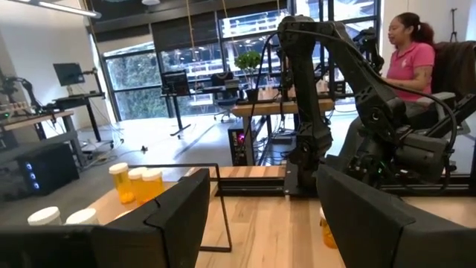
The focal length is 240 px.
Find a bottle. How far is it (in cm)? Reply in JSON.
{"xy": [117, 170], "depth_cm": 36.4}
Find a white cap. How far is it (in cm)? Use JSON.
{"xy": [47, 215], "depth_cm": 25.3}
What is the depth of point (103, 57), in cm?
466.9
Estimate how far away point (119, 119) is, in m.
5.002
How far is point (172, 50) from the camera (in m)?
4.394
